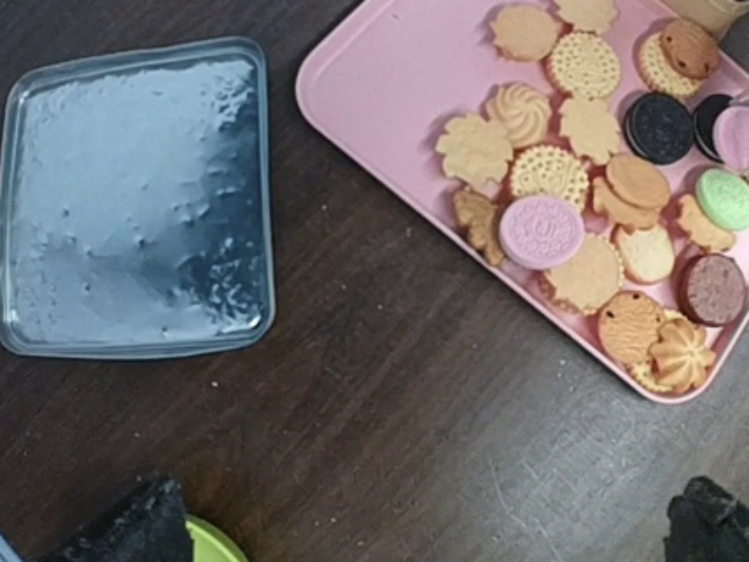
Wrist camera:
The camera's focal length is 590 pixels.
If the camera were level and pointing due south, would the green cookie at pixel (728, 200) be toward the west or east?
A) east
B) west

B

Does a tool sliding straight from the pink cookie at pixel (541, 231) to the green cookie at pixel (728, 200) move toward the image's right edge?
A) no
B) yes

B

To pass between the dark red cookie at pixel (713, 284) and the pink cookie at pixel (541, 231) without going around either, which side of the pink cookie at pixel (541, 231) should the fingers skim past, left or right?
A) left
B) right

B

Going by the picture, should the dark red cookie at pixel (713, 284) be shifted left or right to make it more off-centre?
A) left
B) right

B

